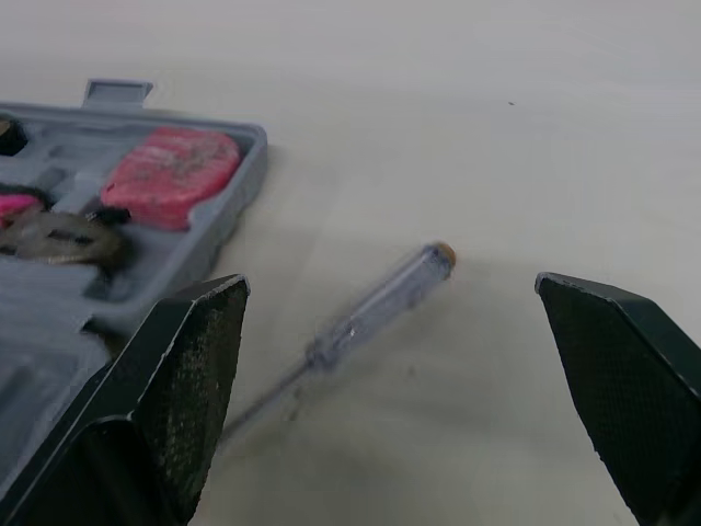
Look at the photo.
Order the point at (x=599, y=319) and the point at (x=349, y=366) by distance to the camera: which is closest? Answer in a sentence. Comparing how far the point at (x=599, y=319) and the point at (x=349, y=366) are from the camera, the nearer is the point at (x=599, y=319).
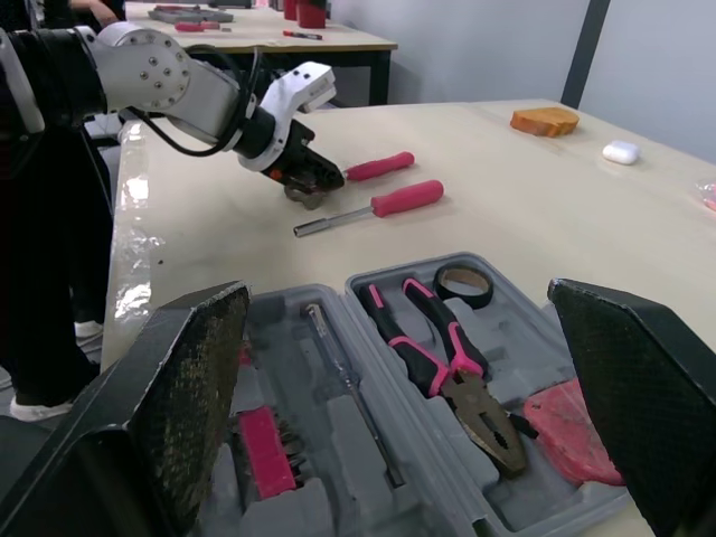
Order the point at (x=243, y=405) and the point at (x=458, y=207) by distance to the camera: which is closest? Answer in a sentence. Comparing how far the point at (x=243, y=405) and the point at (x=458, y=207) are from the camera, the nearer is the point at (x=243, y=405).
